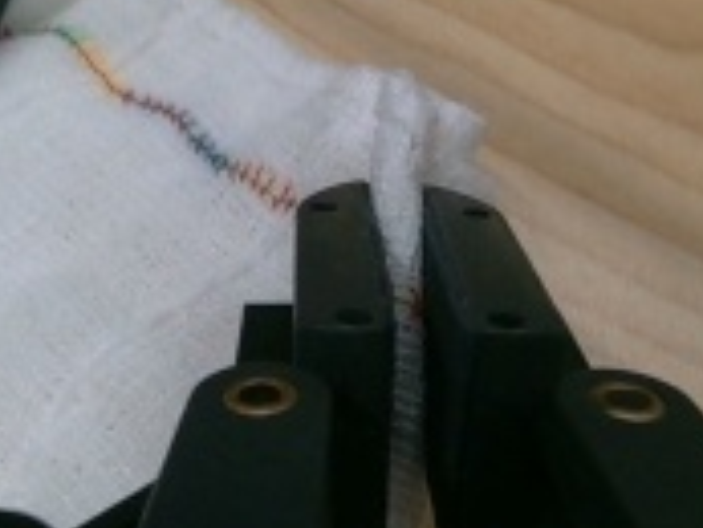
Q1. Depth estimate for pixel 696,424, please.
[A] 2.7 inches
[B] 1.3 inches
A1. [A] 2.7 inches

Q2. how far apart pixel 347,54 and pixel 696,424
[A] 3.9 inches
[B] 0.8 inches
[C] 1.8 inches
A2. [A] 3.9 inches

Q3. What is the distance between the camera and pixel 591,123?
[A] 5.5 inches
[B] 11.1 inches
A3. [A] 5.5 inches

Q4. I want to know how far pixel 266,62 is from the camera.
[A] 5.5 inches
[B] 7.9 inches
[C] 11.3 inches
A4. [A] 5.5 inches

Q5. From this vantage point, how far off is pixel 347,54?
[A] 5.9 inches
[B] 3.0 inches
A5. [A] 5.9 inches

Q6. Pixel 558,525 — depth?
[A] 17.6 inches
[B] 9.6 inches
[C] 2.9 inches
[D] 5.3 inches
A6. [C] 2.9 inches

